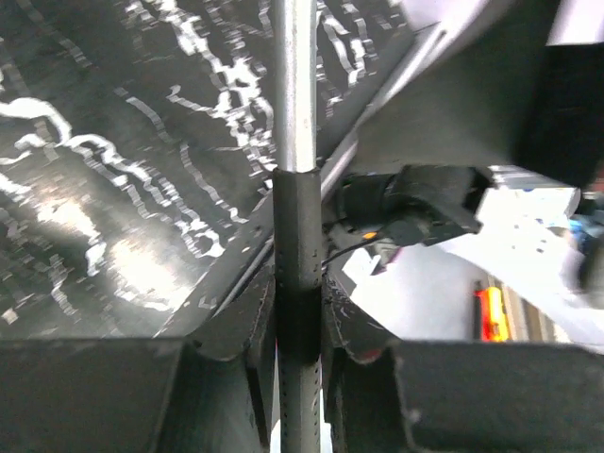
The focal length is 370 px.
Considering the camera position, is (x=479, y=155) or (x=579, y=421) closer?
(x=579, y=421)

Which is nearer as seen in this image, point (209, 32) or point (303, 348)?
point (303, 348)

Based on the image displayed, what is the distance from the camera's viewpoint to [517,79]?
145 millimetres

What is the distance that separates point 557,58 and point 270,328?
14.7 cm

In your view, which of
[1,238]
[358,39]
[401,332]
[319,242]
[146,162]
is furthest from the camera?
[401,332]

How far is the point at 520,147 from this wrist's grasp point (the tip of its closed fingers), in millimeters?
109

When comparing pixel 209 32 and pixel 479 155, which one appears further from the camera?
pixel 209 32

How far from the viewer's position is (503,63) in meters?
0.141

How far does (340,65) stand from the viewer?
1.338ft

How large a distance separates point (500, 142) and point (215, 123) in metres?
0.237

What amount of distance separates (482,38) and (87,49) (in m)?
0.259

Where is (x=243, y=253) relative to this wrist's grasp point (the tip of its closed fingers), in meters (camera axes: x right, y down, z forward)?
(-0.055, 0.003, 0.202)

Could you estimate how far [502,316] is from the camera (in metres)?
0.601

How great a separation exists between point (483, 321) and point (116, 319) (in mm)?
555

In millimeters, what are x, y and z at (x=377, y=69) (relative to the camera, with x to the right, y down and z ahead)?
(91, -198, 451)

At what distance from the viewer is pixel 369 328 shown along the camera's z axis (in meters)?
0.086

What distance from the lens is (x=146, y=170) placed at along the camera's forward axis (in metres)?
0.287

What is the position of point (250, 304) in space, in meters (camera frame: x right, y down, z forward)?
(-0.015, 0.021, 0.103)

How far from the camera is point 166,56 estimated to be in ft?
0.957

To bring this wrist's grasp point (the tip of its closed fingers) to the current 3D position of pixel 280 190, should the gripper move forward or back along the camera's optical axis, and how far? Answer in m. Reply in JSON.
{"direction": "back", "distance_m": 0.036}

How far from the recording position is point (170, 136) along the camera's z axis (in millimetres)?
297

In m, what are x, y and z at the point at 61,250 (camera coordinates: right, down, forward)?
(-0.169, 0.014, 0.255)

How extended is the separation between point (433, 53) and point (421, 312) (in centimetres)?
36.9

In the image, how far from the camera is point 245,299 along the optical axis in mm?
107

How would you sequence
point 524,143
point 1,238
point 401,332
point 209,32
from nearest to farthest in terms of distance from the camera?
point 524,143
point 1,238
point 209,32
point 401,332

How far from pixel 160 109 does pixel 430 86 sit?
8.98 inches

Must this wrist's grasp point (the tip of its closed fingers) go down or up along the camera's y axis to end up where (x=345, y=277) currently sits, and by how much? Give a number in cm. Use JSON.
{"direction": "down", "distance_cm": 3.5}
